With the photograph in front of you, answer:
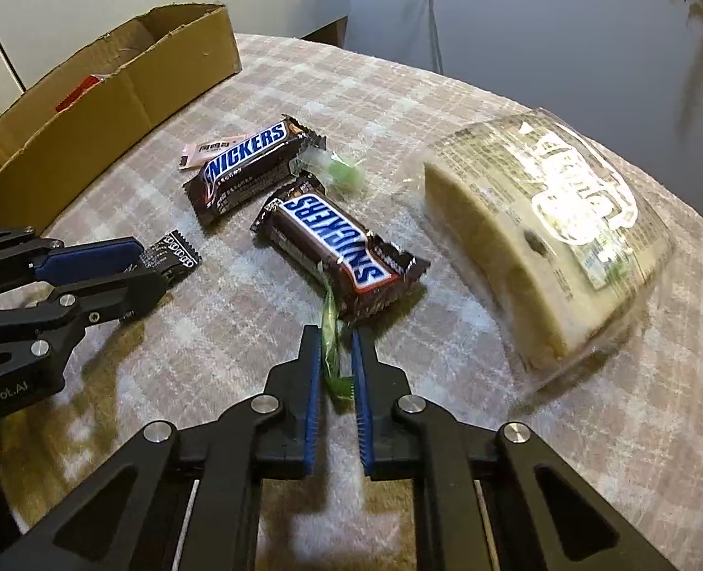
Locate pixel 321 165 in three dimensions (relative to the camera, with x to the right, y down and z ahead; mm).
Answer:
(-15, -60, 165)

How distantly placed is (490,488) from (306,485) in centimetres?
6.8

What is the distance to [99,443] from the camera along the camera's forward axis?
0.111 m

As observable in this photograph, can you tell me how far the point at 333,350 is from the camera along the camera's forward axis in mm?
122

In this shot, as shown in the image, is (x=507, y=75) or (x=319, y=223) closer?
(x=319, y=223)

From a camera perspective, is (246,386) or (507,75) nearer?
(246,386)

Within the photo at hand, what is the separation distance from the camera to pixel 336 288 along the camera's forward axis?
0.129 metres

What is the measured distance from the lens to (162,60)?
17.5 centimetres

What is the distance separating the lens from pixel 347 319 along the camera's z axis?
13.0 centimetres

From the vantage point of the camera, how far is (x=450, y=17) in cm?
46.7

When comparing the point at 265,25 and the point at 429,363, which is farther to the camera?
the point at 265,25

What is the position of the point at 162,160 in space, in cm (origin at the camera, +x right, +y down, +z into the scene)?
(-12.5, -8.1, 19.3)

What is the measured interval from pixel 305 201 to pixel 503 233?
83 mm

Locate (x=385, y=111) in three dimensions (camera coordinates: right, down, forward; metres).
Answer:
(0.023, -0.111, 0.201)

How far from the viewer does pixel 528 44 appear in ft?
1.393

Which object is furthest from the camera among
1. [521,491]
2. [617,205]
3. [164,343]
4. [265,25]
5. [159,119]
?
[265,25]

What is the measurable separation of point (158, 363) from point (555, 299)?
159 millimetres

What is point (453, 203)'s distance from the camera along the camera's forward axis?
138 mm

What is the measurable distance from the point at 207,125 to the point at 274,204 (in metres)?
0.117

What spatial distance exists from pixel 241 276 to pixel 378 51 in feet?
2.292

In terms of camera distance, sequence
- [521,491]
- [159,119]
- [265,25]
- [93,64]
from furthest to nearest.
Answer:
[265,25] > [93,64] > [159,119] > [521,491]

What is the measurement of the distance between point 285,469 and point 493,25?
66.3 centimetres

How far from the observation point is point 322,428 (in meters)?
0.120
